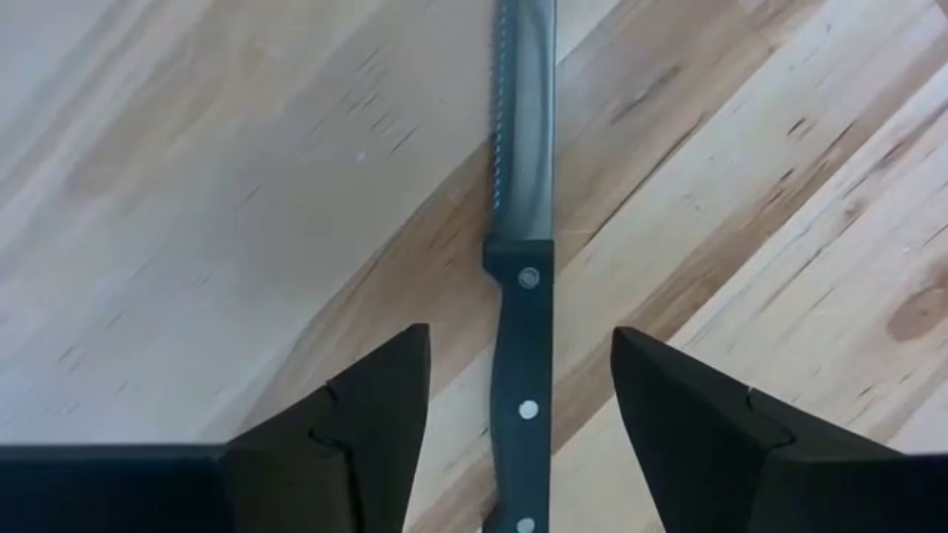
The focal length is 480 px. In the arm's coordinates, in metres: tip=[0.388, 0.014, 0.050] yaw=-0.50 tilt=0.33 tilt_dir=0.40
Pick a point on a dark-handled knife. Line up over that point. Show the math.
Dark-handled knife: at (519, 243)
Where the gripper would land: (482, 321)
Error right in the image ≈ 0.009 m
Error up in the image ≈ 0.024 m
Image right, in the arm's axes = (cos(yaw), sin(yaw)) = (cos(-0.50), sin(-0.50)) = (0.878, -0.479)
Image up, in the arm's axes = (-sin(yaw), cos(yaw)) = (0.479, 0.878)
Move = error right × image right + error up × image up = 0.009 × (0.878, -0.479) + 0.024 × (0.479, 0.878) = (0.019, 0.017) m
New position = tip + move = (0.388, 0.014) + (0.019, 0.017) = (0.407, 0.031) m
Length of the move = √(0.019² + 0.017²) = 0.025 m
Lined up before moving (within 0.02 m)? 0.025 ≥ 0.02, so no
